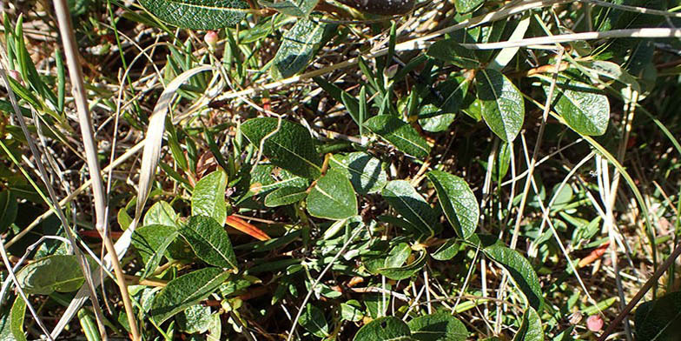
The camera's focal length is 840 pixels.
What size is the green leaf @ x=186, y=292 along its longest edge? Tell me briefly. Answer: Physically, the green leaf @ x=186, y=292 is about 3.0 cm in length.
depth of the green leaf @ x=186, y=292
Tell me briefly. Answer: Measured from the camera, the green leaf @ x=186, y=292 is 27.7 cm away.
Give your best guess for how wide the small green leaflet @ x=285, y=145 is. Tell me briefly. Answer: The true width of the small green leaflet @ x=285, y=145 is 1.6 cm.
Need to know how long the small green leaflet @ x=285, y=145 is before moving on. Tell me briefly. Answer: At its longest, the small green leaflet @ x=285, y=145 measures roughly 3.0 cm.
